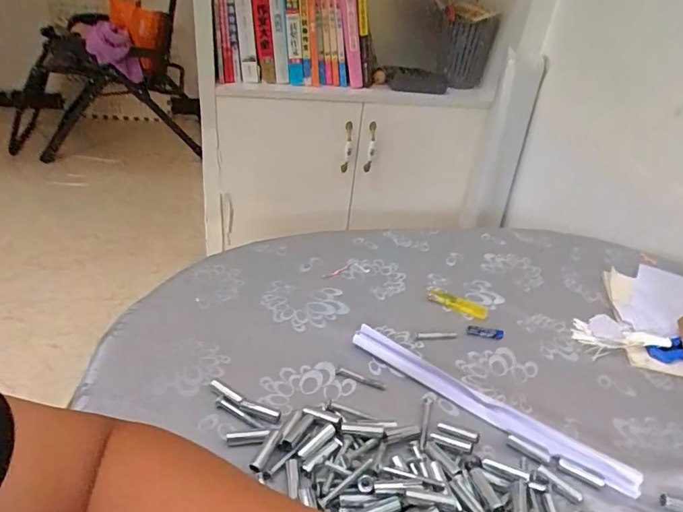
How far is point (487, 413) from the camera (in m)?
0.482
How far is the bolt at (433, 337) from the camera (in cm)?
57.0
